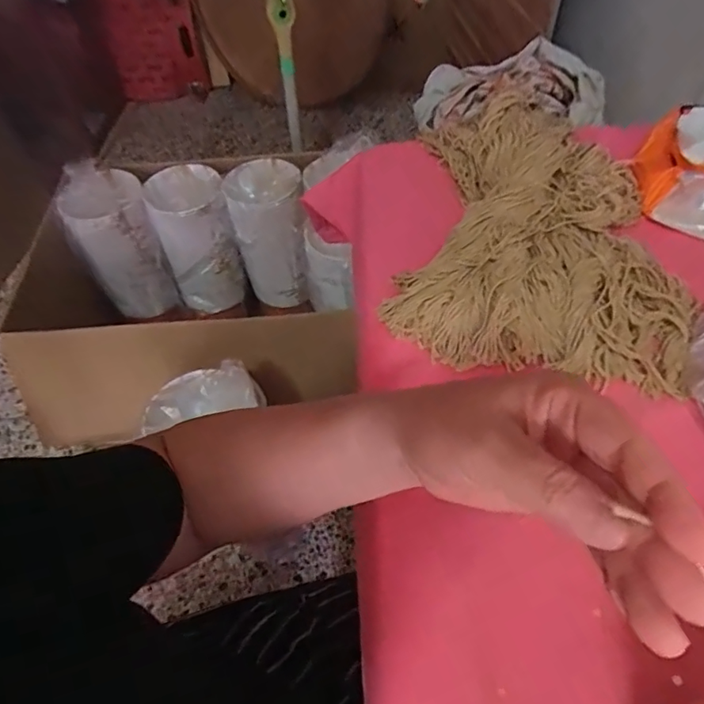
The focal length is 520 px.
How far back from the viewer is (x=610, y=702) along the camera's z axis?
27.7cm

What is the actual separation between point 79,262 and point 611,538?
49.43 inches

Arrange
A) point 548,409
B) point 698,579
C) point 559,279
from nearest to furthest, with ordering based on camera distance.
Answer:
1. point 698,579
2. point 548,409
3. point 559,279

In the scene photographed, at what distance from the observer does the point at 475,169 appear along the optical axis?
547mm

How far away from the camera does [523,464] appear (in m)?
0.187

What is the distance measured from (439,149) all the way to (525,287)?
25.1 cm

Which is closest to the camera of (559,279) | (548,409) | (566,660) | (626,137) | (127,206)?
(548,409)

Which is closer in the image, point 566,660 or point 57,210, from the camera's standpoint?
point 566,660

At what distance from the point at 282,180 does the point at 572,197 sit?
29.48 inches

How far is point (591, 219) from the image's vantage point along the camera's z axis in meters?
0.449

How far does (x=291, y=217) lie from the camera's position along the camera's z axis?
1.110m

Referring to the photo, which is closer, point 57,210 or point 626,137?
point 626,137

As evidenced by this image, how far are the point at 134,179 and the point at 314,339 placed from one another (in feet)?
1.800

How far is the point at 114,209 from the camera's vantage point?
106.3 cm

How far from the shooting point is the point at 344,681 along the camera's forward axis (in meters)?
0.462

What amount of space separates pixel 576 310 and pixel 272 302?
98.1 centimetres

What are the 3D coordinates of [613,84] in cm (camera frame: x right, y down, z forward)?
(70.7, -72.4, 138.3)

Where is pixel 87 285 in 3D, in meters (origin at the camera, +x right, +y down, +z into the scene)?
(-0.622, -0.157, 1.229)

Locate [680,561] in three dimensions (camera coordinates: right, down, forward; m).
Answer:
(0.102, 0.065, 0.160)

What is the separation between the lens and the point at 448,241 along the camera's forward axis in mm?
457

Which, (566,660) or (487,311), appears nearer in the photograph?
(566,660)

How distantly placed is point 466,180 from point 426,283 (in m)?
0.173

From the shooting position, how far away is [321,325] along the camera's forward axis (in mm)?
871
